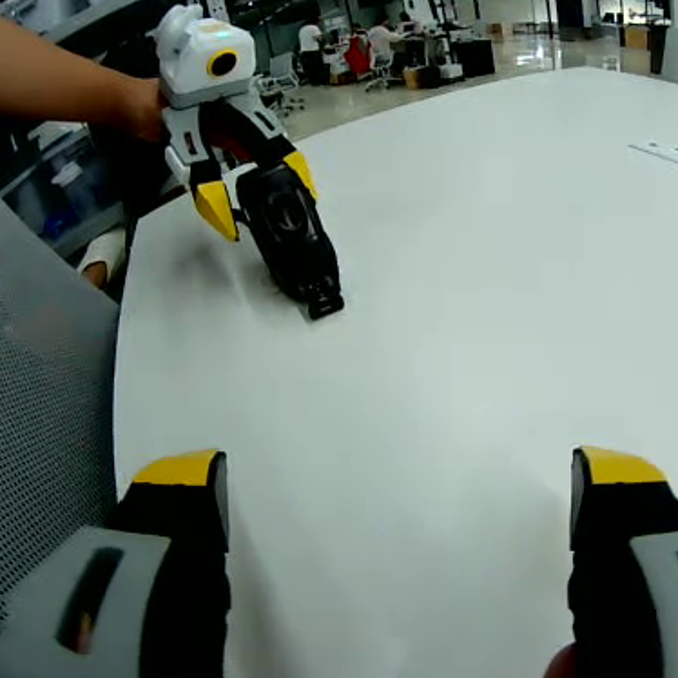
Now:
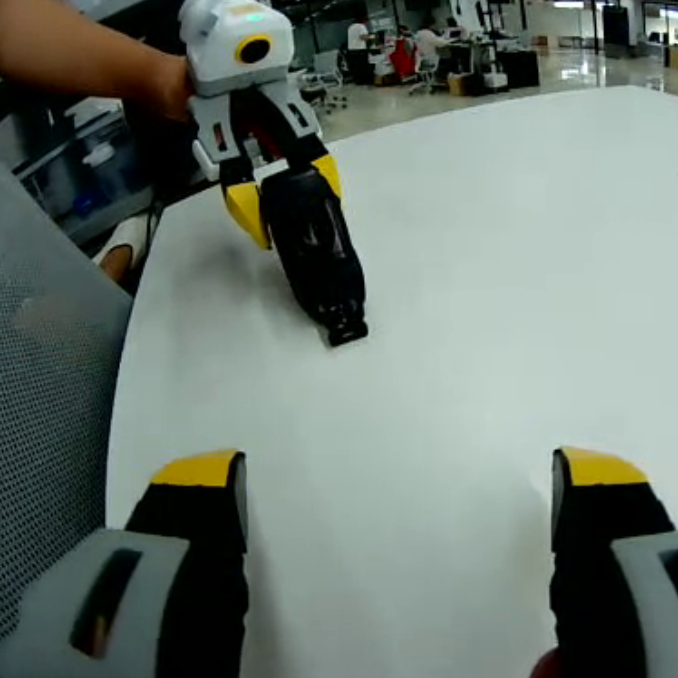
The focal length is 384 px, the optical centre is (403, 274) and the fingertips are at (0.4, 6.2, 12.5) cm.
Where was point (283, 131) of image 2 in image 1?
[252, 135]
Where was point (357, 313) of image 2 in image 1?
[333, 289]
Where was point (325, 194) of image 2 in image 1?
[296, 185]
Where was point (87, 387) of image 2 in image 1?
[86, 390]
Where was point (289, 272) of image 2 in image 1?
[267, 258]
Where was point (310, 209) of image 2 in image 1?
[284, 198]
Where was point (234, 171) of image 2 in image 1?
[204, 173]
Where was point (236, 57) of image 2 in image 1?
[207, 70]
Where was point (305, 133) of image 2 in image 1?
[273, 135]
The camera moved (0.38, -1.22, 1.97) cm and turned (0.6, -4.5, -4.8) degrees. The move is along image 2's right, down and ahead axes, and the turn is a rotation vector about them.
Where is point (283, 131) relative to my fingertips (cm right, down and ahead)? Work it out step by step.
Same point in image 1: (252, 135)
Lens distortion: too large to triangulate
Depth ≈ 27.1 cm
Right of the camera ≈ -9.2 cm
Down from the camera ≈ -11.1 cm
From the fingertips = (right, down, depth) − fingertips = (-9.2, -11.1, 27.1) − (0.4, 6.2, 12.5) = (-9.6, -17.3, 14.6) cm
Between the fingers? no
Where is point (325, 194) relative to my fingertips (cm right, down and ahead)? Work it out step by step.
Same point in image 1: (296, 185)
Lens distortion: too large to triangulate
Depth ≈ 21.9 cm
Right of the camera ≈ -4.6 cm
Down from the camera ≈ -4.7 cm
From the fingertips = (right, down, depth) − fingertips = (-4.6, -4.7, 21.9) − (0.4, 6.2, 12.5) = (-5.0, -10.9, 9.4) cm
Between the fingers? no
